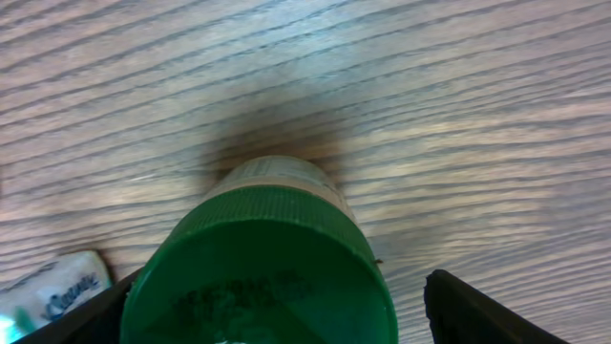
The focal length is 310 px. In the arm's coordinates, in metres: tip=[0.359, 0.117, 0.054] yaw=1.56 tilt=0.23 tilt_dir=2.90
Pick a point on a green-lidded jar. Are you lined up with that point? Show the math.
Green-lidded jar: pixel (262, 276)
Going straight down, the gripper lands at: (296, 216)
Gap right in the image ≈ -0.009 m
Gap up in the image ≈ 0.020 m (measured in the arm's xy plane; from this camera angle, the point appears below the landing spot)
Image right, in the arm's axes = (cos(yaw), sin(yaw)) = (cos(1.56), sin(1.56)) = (0.011, 1.000)
Image up, in the arm's axes = (-sin(yaw), cos(yaw)) = (-1.000, 0.011)
Move = gap right × image right + gap up × image up = -0.009 × (0.011, 1.000) + 0.020 × (-1.000, 0.011) = (-0.020, -0.009) m
New position = tip + move = (0.359, 0.117) + (-0.020, -0.009) = (0.339, 0.108) m
Distance to move = √((-0.020)² + (-0.009)²) = 0.022 m
Lined up (within 0.02 m)? 0.022 ≥ 0.02, so no
